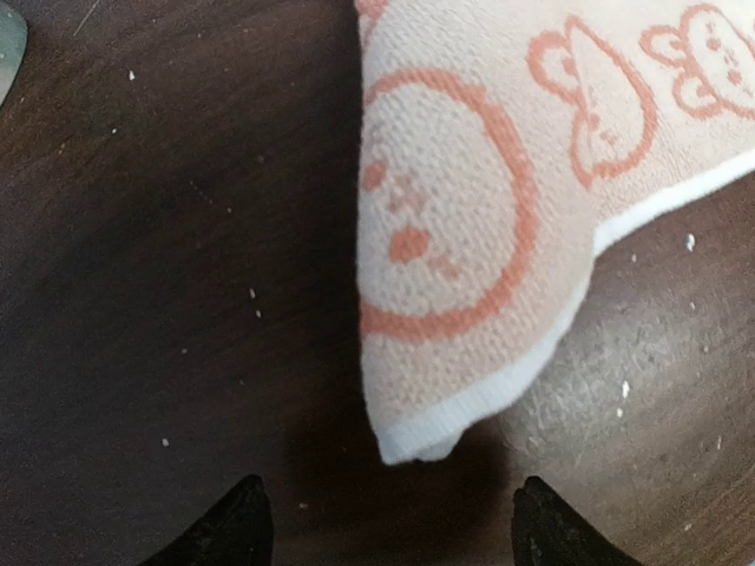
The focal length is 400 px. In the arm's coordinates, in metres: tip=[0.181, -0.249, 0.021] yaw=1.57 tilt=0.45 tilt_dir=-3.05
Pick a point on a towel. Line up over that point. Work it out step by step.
Towel: pixel (472, 212)
Going straight down, the gripper lands at: (393, 483)
Offset right in the image ≈ 0.015 m
Offset up in the image ≈ 0.066 m
Image right, in the arm's axes = (cos(yaw), sin(yaw)) = (cos(1.57), sin(1.57)) = (0.001, 1.000)
Image up, in the arm's axes = (-sin(yaw), cos(yaw)) = (-1.000, 0.001)
Move = offset right × image right + offset up × image up = 0.015 × (0.001, 1.000) + 0.066 × (-1.000, 0.001) = (-0.066, 0.015) m
Target = tip + move = (0.181, -0.249) + (-0.066, 0.015) = (0.115, -0.234) m
Distance to move = √((-0.066)² + 0.015²) = 0.068 m
Lined up already (within 0.02 m)? 0.068 ≥ 0.02, so no
